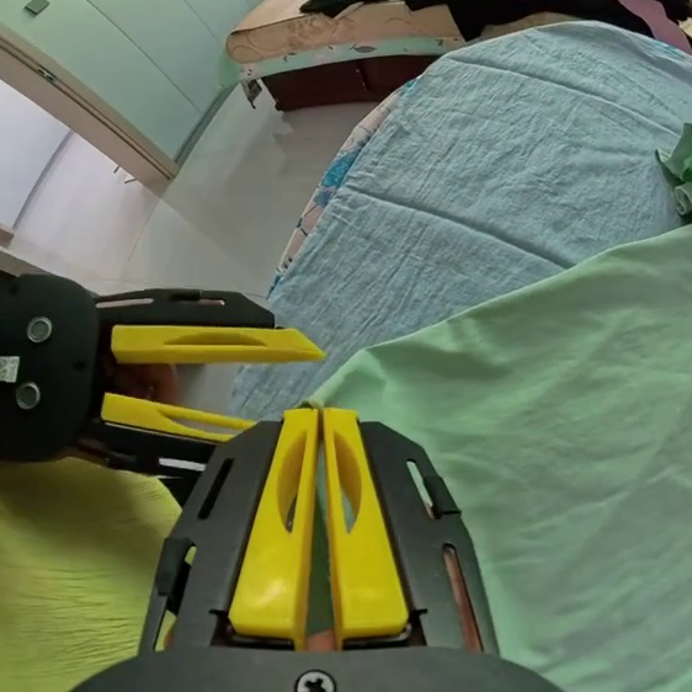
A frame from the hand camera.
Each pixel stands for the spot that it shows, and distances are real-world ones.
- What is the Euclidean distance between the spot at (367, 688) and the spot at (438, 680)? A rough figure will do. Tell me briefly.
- Looks like 12 mm.
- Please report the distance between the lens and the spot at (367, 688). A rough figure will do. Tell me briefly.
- Around 35 mm.
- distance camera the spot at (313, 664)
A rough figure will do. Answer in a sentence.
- The camera is 38 mm from the spot at (313, 664).
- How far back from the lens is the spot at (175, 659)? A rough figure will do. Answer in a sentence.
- The spot at (175, 659) sits about 35 mm away.
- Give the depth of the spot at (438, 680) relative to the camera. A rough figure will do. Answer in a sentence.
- I'd say 36 mm.
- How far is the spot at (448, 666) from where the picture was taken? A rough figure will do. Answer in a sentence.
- The camera is 38 mm from the spot at (448, 666).
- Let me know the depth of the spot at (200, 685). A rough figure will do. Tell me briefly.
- About 32 mm.
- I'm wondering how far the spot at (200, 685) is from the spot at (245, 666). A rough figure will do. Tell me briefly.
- 8 mm or so.
